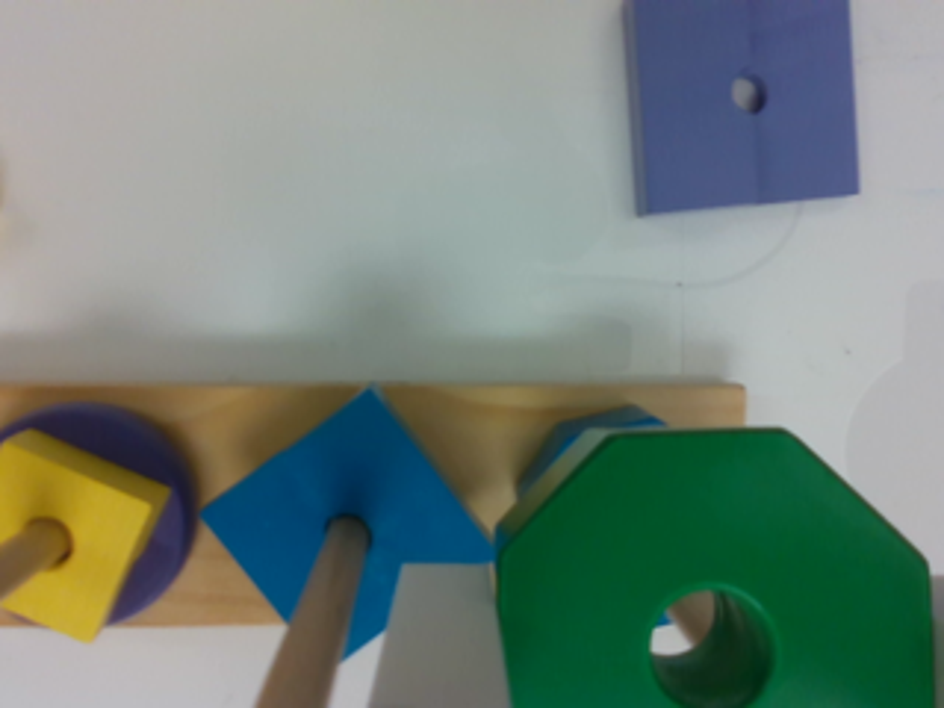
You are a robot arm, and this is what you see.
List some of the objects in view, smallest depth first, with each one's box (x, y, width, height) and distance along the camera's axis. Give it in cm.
- yellow square block: [0, 431, 171, 212], 28.3 cm
- blue square block: [201, 389, 292, 266], 28.5 cm
- purple round disc: [0, 404, 198, 218], 30.2 cm
- blue square block: [625, 0, 233, 215], 33.1 cm

